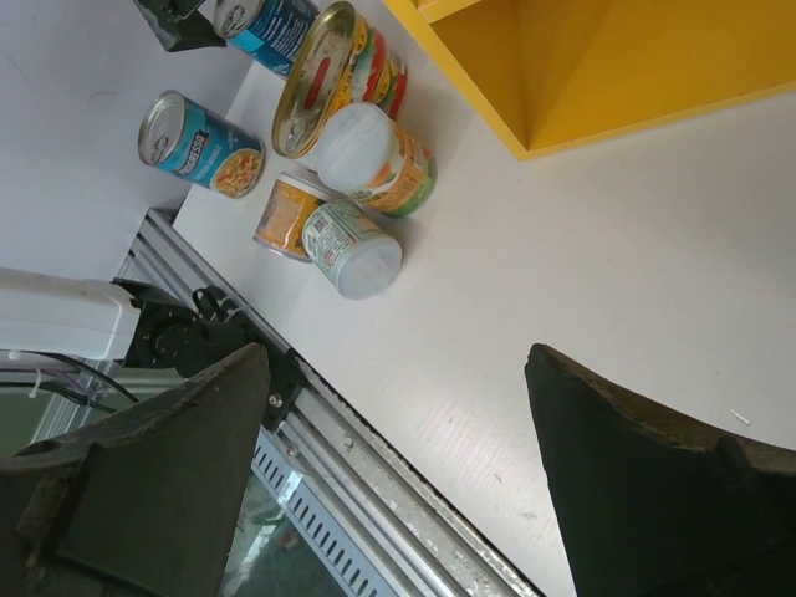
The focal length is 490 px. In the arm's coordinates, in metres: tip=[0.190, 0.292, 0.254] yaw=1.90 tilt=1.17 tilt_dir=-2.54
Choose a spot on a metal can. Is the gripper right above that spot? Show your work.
Metal can: at (296, 198)
Going straight down, the gripper lands at: (579, 374)
Gap right in the image: about -0.234 m
Gap up in the image: about 0.170 m
Image right, in the arm's axes = (cos(yaw), sin(yaw)) = (cos(1.90), sin(1.90)) = (-0.323, 0.946)
Image up, in the arm's axes = (-sin(yaw), cos(yaw)) = (-0.946, -0.323)
Move = gap right * image right + gap up * image up = -0.234 * (-0.323, 0.946) + 0.170 * (-0.946, -0.323) = (-0.085, -0.276) m
Goal = tip + move = (0.190, 0.292) + (-0.085, -0.276) = (0.105, 0.016) m
Distance to move = sqrt((-0.085)^2 + (-0.276)^2) = 0.289 m
Lined up (within 0.02 m)? 0.289 >= 0.02, so no
